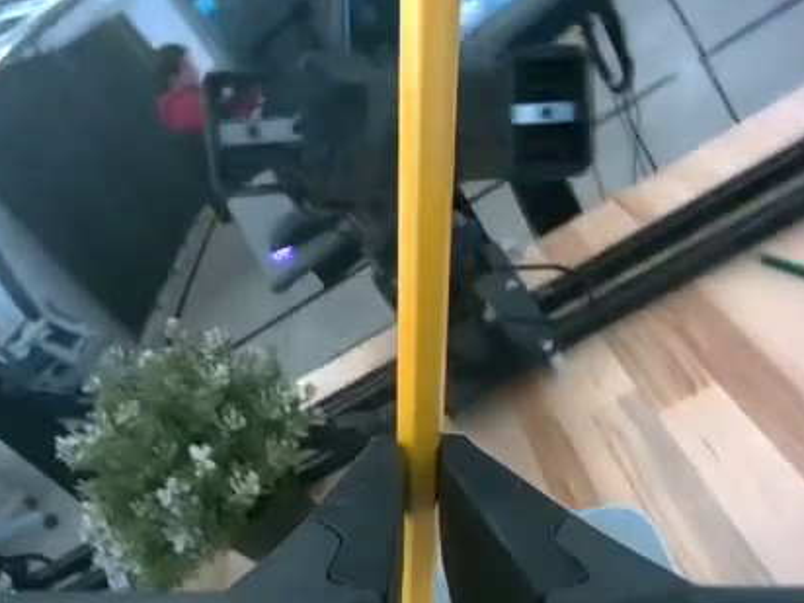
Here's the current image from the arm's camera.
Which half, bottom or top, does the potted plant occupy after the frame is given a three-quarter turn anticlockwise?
Top.

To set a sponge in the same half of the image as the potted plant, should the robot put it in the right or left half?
Left.

